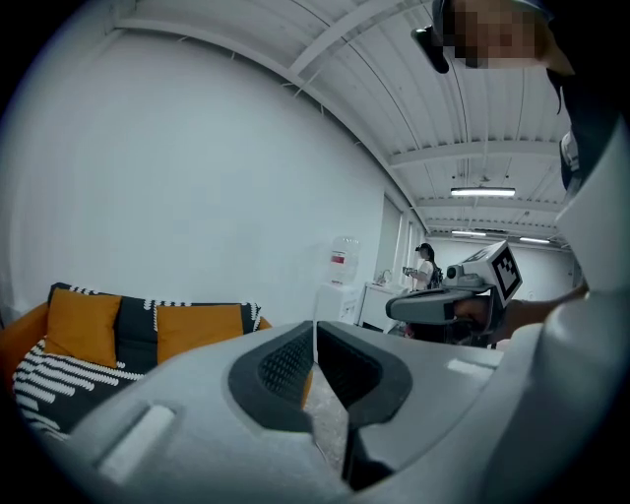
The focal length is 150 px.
Measured in 3D, the distance from the surface at (234,182) to the surface at (331,236) is 41.4 inches.
Measured in 3D, the distance from the surface at (370,208) to the surface at (223,336) is 90.3 inches.
Measured in 3D, the distance from the surface at (243,214) to the surface at (242,128) is 26.7 inches.
The distance between the lens and the surface at (243,214) is 38.8 inches.
From the camera's viewpoint, the closer of the surface at (242,128) and the surface at (331,236) is the surface at (242,128).
